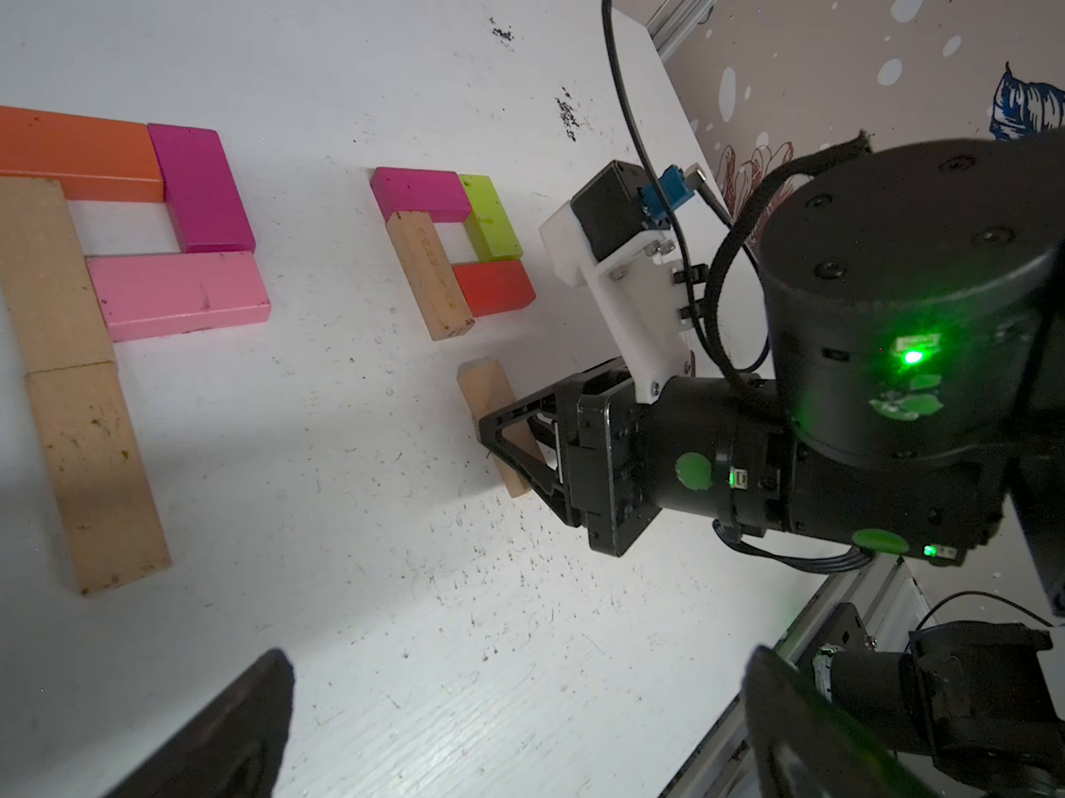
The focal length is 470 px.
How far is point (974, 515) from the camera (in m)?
0.133
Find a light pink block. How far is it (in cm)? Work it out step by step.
Location: (179, 291)
Edge pixels: (175, 254), (184, 332)
Span in the image = sqrt((184 - 175)^2 + (332 - 254)^2) = 79 px
Real span ≈ 3.2 cm
Distance = focal length * real span / span in the image = 470 * 3.2 / 79 = 19.0 cm
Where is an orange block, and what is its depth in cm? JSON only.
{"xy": [96, 153], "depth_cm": 19.4}
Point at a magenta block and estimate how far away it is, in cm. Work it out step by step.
Location: (202, 197)
Edge pixels: (179, 127), (219, 251)
Span in the image = sqrt((219 - 179)^2 + (251 - 127)^2) = 130 px
Real span ≈ 6.2 cm
Distance = focal length * real span / span in the image = 470 * 6.2 / 130 = 22.4 cm
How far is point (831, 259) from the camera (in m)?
0.112
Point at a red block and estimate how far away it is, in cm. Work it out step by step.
Location: (496, 286)
Edge pixels: (490, 262), (500, 312)
Span in the image = sqrt((500 - 490)^2 + (312 - 262)^2) = 51 px
Real span ≈ 3.3 cm
Distance = focal length * real span / span in the image = 470 * 3.3 / 51 = 30.4 cm
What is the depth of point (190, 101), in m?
0.242
